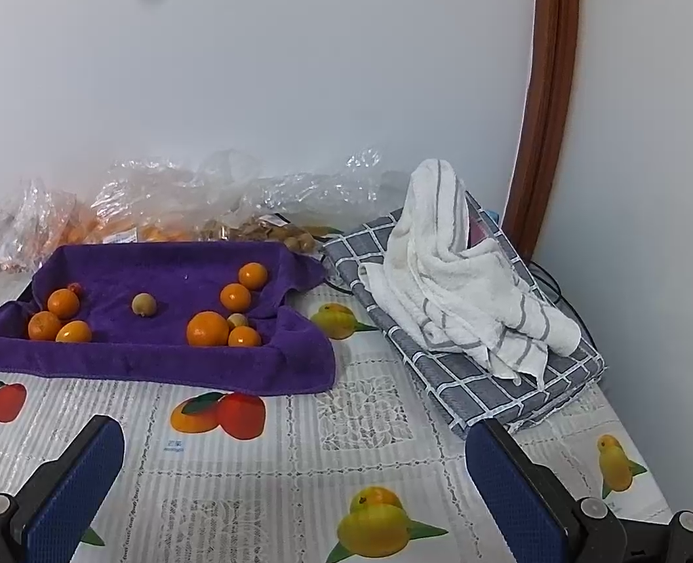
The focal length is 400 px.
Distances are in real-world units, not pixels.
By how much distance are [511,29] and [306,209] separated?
44.3cm

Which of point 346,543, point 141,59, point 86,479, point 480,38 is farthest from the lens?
point 480,38

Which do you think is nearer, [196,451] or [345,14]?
[196,451]

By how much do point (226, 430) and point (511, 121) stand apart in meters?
0.617

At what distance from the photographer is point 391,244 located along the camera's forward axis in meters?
0.513

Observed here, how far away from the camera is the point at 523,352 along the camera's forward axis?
1.191 ft

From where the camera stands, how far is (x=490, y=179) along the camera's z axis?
0.658 meters

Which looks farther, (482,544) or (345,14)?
(345,14)

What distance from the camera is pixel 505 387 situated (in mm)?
351

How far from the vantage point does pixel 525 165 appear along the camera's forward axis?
62.0cm

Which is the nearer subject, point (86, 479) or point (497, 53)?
point (86, 479)

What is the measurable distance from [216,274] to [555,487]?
1.566 feet

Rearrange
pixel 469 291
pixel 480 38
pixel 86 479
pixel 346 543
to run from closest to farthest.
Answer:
pixel 86 479 → pixel 346 543 → pixel 469 291 → pixel 480 38

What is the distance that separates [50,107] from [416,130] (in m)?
0.580

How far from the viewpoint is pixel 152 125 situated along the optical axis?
0.525m

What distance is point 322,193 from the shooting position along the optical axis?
50.3 cm

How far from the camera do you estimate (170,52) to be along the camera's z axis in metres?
0.470

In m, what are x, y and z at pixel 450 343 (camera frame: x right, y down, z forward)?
(0.101, 0.059, 0.380)

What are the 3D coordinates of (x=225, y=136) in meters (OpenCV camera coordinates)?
(-0.173, -0.218, 0.556)

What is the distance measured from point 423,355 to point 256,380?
0.155 metres

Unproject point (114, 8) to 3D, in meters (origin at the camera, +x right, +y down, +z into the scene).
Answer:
(-0.312, -0.402, 0.411)

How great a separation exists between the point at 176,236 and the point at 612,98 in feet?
2.133

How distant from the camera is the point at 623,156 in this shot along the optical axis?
441 mm
